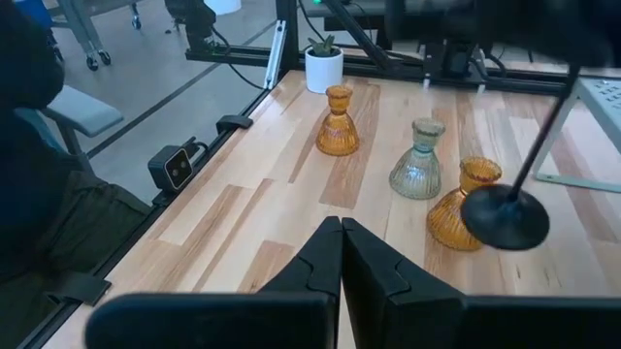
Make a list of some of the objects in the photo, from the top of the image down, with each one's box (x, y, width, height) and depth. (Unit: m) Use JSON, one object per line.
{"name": "potted succulent plant", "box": [305, 35, 38, 58], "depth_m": 0.588}
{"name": "amber glass vase", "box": [316, 85, 44, 71], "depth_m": 0.469}
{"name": "gray chair", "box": [18, 85, 105, 88], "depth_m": 0.554}
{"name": "clear glass vase", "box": [389, 118, 56, 82], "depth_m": 0.394}
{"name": "black camera", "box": [147, 137, 60, 56], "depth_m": 0.393}
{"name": "amber glass vase", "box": [427, 157, 75, 94], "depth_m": 0.343}

